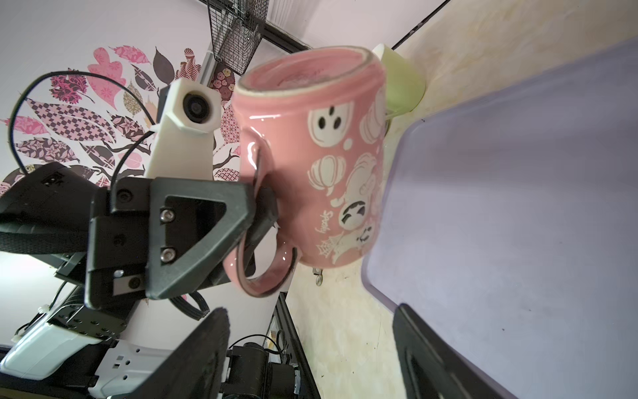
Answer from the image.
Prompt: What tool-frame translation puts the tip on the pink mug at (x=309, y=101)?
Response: 0.2 centimetres left, 7.8 centimetres up and 3.1 centimetres forward

